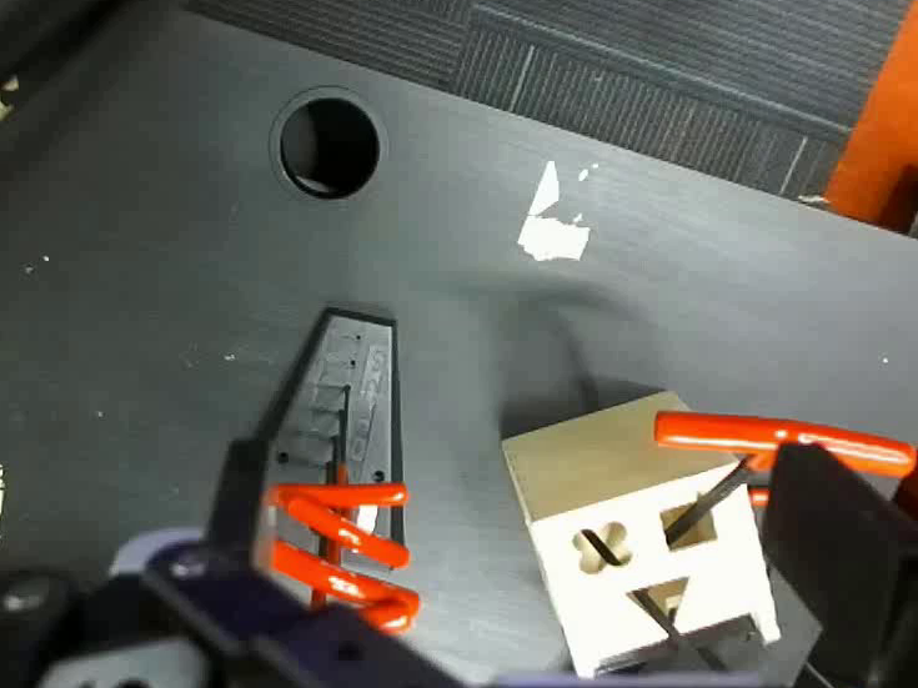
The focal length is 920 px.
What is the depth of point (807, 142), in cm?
139.1
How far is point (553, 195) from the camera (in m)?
0.680
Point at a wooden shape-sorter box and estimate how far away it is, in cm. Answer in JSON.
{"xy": [602, 481], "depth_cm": 62.5}
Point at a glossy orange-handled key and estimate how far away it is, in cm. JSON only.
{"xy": [685, 428], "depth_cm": 48.9}
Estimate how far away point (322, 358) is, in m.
0.704
